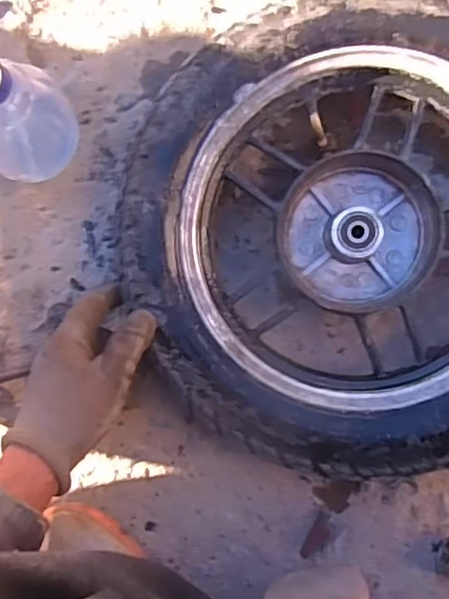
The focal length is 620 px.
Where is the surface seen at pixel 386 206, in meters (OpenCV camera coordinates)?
(0.128, -0.074, 0.511)

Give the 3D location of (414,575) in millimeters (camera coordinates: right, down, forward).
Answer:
(164, 242, 549)

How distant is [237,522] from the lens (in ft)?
1.765

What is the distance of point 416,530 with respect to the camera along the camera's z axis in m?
0.551

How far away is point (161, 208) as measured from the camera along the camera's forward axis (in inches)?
18.82

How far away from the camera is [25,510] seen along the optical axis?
396 mm

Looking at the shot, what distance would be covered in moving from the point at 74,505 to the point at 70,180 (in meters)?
0.288

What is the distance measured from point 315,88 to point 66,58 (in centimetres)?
22.3

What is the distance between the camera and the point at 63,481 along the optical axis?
16.66 inches

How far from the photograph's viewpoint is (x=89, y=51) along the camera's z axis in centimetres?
54.6

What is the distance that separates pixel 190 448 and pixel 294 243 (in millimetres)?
201

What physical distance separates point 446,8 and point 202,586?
505 millimetres

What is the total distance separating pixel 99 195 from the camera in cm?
54.7

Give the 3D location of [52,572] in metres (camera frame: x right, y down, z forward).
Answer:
(-0.075, 0.117, 0.258)

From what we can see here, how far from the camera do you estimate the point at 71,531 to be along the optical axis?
507 mm

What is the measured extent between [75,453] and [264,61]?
31.8 cm

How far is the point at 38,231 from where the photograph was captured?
21.34 inches

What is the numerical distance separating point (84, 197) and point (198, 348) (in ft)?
0.584
